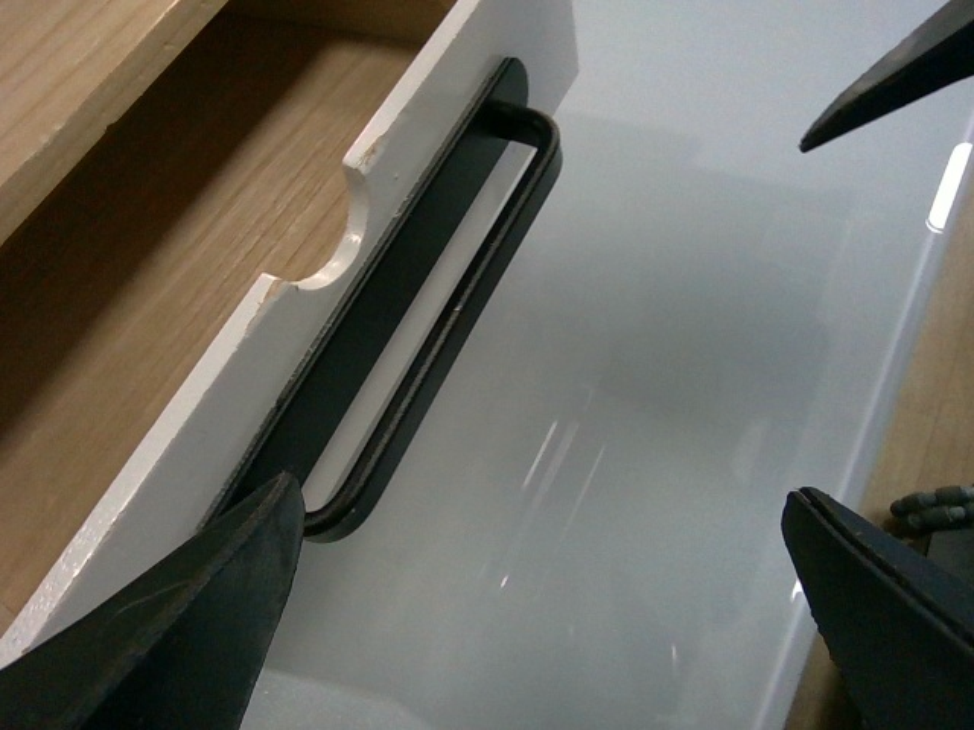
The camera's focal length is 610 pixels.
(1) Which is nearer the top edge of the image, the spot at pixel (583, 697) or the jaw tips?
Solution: the jaw tips
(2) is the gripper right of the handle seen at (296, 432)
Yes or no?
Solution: yes
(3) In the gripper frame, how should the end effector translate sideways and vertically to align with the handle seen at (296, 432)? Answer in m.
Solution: 0.063 m to the left and 0.032 m down
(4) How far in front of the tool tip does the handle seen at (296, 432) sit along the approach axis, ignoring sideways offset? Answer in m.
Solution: 0.065 m
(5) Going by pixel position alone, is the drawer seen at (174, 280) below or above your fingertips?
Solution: above
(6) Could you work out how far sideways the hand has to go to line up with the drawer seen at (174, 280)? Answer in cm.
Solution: 14.3 cm to the left
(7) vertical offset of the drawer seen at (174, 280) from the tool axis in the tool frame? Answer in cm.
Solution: 2.6 cm down
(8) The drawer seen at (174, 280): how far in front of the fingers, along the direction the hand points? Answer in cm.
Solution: 16.8 cm
